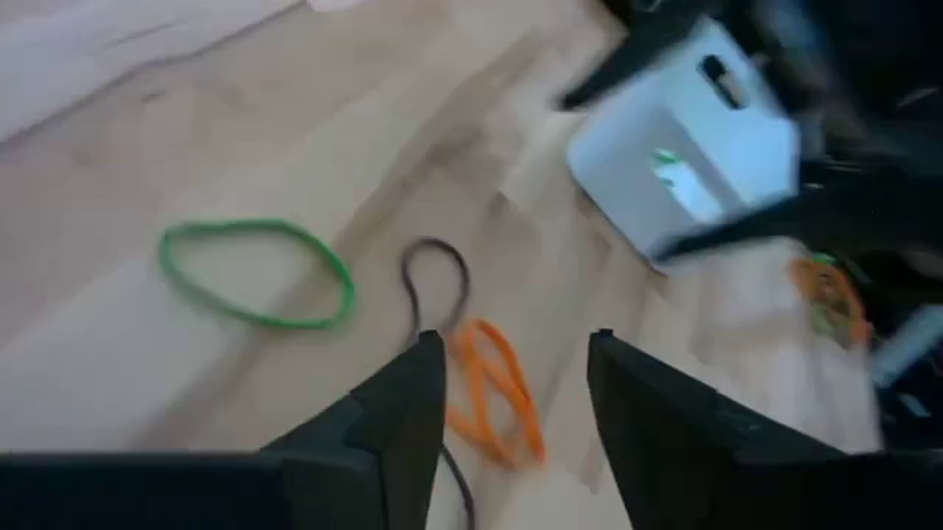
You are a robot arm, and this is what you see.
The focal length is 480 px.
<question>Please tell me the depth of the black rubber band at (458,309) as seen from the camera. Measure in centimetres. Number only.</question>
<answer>23.2</answer>
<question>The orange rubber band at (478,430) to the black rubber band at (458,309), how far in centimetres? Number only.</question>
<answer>5.7</answer>
